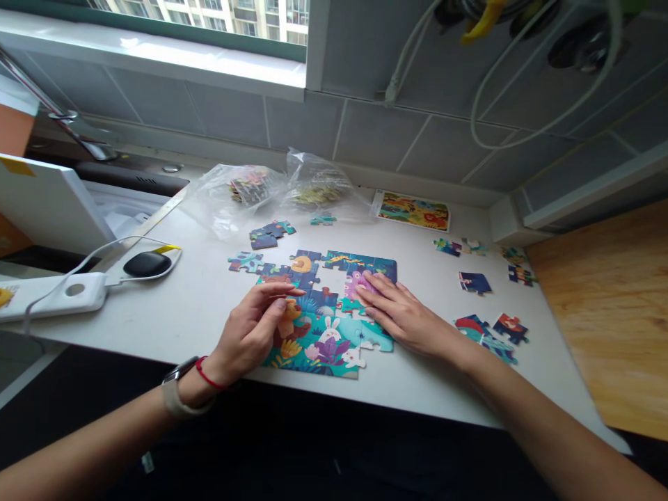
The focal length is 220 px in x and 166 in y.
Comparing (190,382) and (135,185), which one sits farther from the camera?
(135,185)

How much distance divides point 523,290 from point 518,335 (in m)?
0.111

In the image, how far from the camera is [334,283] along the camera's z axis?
0.371 meters

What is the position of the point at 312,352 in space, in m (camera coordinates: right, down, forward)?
(-0.031, 0.185, 0.303)

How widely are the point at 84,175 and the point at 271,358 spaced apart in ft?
2.409

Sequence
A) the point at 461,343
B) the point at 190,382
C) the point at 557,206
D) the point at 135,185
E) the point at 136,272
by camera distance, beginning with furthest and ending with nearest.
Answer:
the point at 135,185 → the point at 557,206 → the point at 136,272 → the point at 461,343 → the point at 190,382

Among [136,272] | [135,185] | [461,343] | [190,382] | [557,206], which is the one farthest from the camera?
[135,185]

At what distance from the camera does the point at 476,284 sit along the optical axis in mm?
410

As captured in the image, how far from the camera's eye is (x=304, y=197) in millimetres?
444

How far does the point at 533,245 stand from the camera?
18.64 inches

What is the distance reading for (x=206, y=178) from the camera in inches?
12.22

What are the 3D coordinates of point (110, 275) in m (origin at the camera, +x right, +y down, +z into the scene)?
(-0.330, 0.049, 0.302)

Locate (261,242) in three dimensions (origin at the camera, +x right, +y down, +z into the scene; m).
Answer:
(-0.134, -0.021, 0.393)

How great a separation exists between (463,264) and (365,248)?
0.195 m

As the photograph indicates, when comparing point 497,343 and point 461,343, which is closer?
point 461,343

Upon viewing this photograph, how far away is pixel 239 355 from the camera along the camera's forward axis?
231mm

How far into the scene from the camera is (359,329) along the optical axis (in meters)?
0.331

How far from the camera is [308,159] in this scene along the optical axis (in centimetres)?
38.7

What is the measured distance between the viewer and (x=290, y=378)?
0.913ft

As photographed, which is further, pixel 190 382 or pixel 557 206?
pixel 557 206

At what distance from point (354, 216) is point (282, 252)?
0.185 metres

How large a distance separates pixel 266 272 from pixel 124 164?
50.6 centimetres

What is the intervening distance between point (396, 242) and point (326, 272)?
17.1 centimetres
